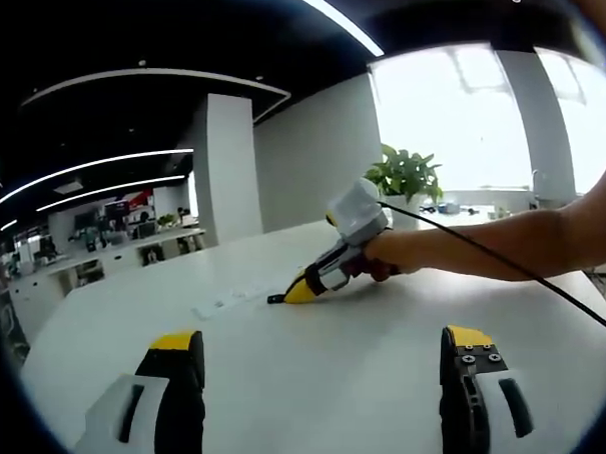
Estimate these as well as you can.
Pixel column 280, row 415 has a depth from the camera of 112 millimeters.
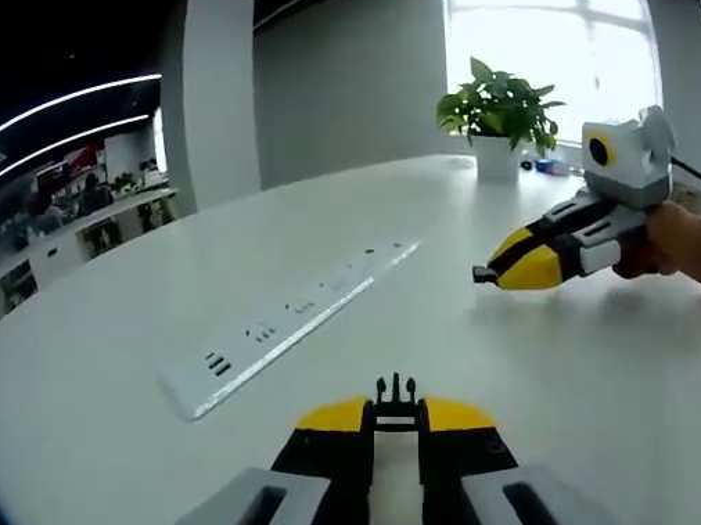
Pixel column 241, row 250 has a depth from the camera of 392 millimeters.
